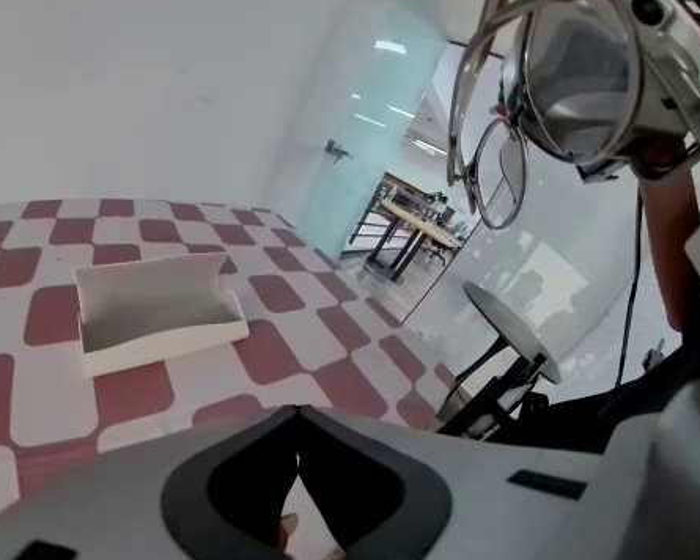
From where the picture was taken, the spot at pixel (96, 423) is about 9.2 centimetres away.
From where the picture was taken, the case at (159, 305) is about 19.4 centimetres away.
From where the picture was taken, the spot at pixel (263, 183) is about 121.4 centimetres away.
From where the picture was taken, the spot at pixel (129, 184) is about 65.6 centimetres away.
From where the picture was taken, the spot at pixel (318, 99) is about 111.3 centimetres away.
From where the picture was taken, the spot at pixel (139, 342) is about 14.6 centimetres away.
